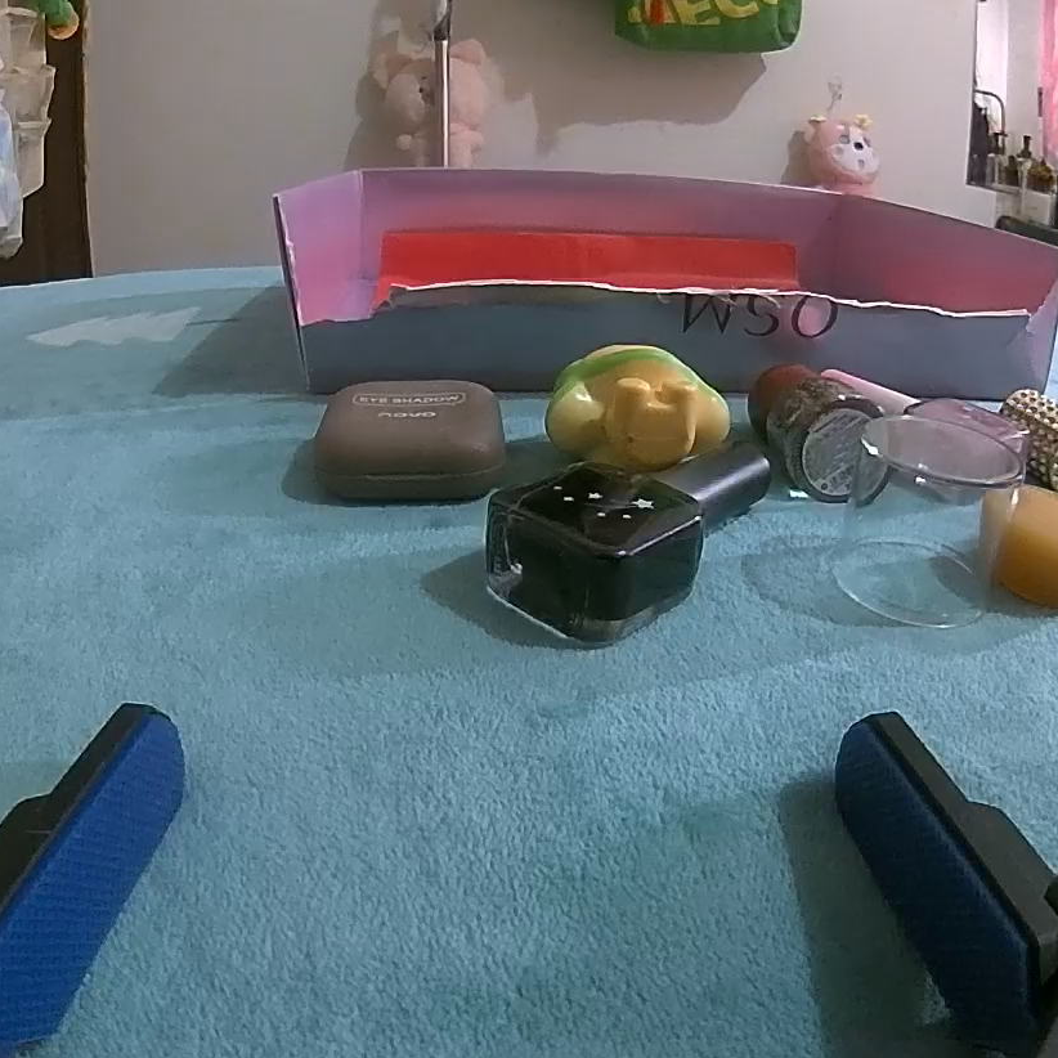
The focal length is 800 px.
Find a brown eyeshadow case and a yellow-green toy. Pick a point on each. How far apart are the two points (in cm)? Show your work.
Brown eyeshadow case: at (411, 440), depth ≈ 19.3 cm
Yellow-green toy: at (636, 418), depth ≈ 18.7 cm
Gap across the image ≈ 5.4 cm
Depth gap = 19.3 - 18.7 = 0.6 cm
Total distance = sqrt(gap across the image^2 + depth gap^2) = sqrt(5.4^2 + 0.6^2) = 5.4 cm
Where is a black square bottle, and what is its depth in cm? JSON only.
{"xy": [597, 554], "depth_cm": 13.9}
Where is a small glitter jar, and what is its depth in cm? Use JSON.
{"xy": [823, 438], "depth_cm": 19.5}
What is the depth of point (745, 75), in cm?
128.0
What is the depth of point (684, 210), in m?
0.457
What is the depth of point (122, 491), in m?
0.198
